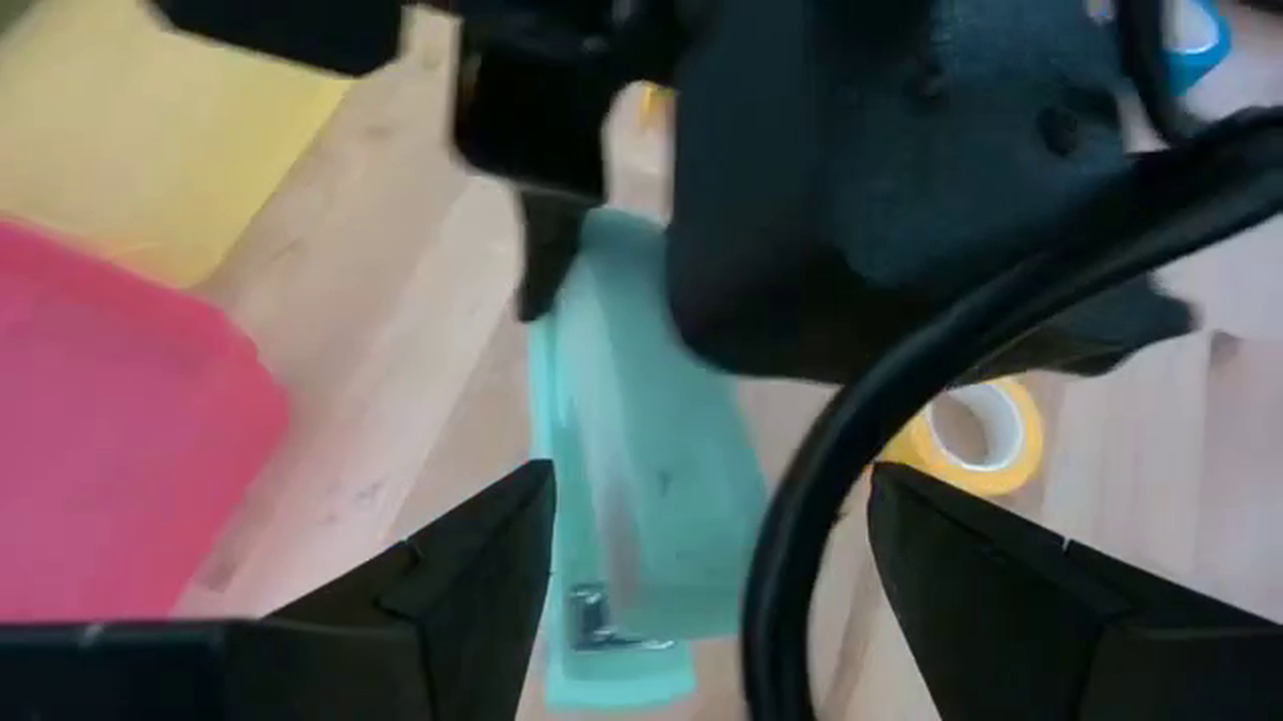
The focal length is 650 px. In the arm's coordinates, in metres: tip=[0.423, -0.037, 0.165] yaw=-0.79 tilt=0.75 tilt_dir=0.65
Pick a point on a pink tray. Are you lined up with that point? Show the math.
Pink tray: pixel (145, 409)
Going straight down, the gripper lands at: (706, 480)
Offset right in the image ≈ -0.201 m
Offset up in the image ≈ 0.063 m
Image right, in the arm's axes = (cos(yaw), sin(yaw)) = (cos(-0.79), sin(-0.79)) = (0.704, -0.710)
Image up, in the arm's axes = (-sin(yaw), cos(yaw)) = (0.710, 0.704)
Move = offset right × image right + offset up × image up = -0.201 × (0.704, -0.710) + 0.063 × (0.710, 0.704) = (-0.097, 0.187) m
Goal = tip + move = (0.423, -0.037) + (-0.097, 0.187) = (0.326, 0.150) m
Length of the move = √((-0.097)² + 0.187²) = 0.211 m
Lined up (within 0.02 m)? 0.211 ≥ 0.02, so no
